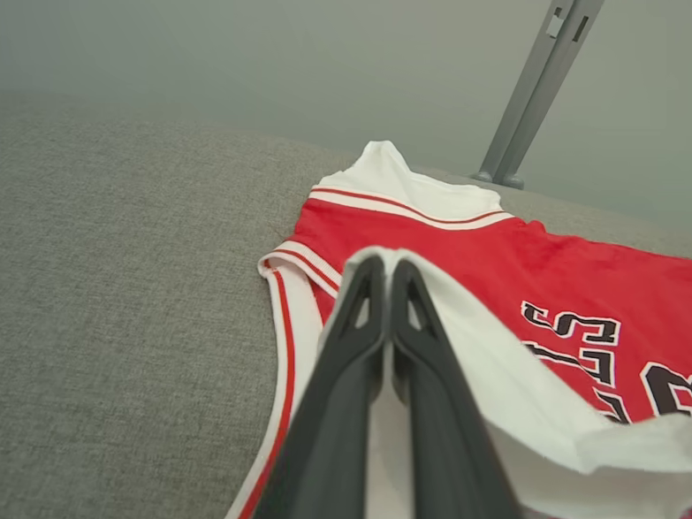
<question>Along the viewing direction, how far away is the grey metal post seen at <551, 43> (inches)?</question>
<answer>Roughly 23.8 inches.</answer>
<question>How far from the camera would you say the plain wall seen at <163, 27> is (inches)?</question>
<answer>Roughly 23.5 inches.</answer>
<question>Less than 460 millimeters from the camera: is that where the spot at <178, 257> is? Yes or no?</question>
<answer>Yes.</answer>
